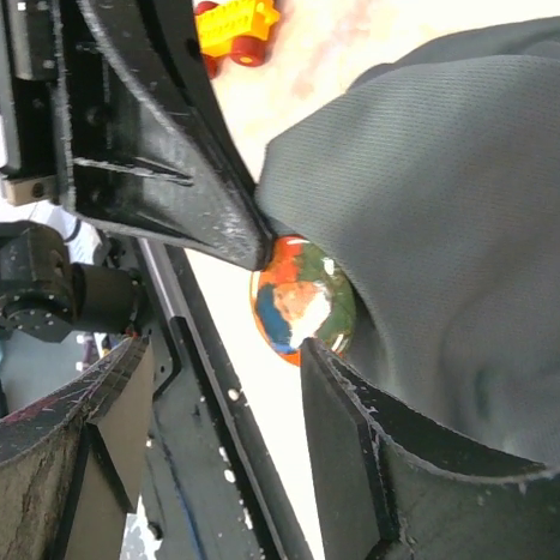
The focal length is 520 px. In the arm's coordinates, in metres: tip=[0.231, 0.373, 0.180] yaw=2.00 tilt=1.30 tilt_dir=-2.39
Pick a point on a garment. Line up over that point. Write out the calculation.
Garment: at (521, 163)
Spot straight below the gripper: (288, 356)
Gap right in the image: about 0.071 m
Gap up in the image: about 0.049 m
Image right, in the arm's axes = (cos(yaw), sin(yaw)) = (cos(2.00), sin(2.00)) = (-0.416, 0.909)
Image up, in the arm's axes = (-sin(yaw), cos(yaw)) = (-0.909, -0.416)
Move = gap right * image right + gap up * image up = 0.071 * (-0.416, 0.909) + 0.049 * (-0.909, -0.416) = (-0.074, 0.044) m
Target = tip + move = (0.231, 0.373) + (-0.074, 0.044) = (0.157, 0.417) m
Length of the move = sqrt((-0.074)^2 + 0.044^2) = 0.086 m
Already lined up (within 0.02 m)? 0.086 >= 0.02, so no
